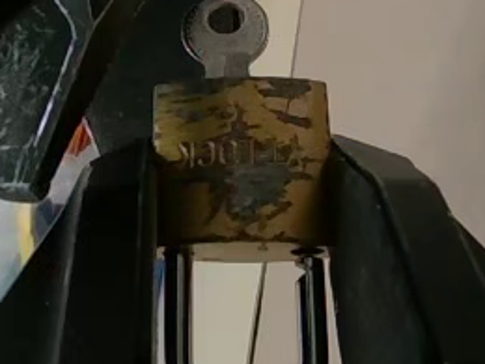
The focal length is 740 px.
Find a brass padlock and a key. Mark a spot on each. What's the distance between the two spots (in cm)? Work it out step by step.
Brass padlock: at (239, 165), depth: about 9.2 cm
Key: at (226, 36), depth: about 10.3 cm
Difference across the image: about 1.7 cm
Depth difference = 10.3 - 9.2 = 1.1 cm
Straight-line distance = sqrt(difference across the image^2 + depth difference^2) = sqrt(1.7^2 + 1.1^2) = 2.0 cm
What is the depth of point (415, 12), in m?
0.289
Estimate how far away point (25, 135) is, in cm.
7.2
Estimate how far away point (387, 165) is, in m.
0.087
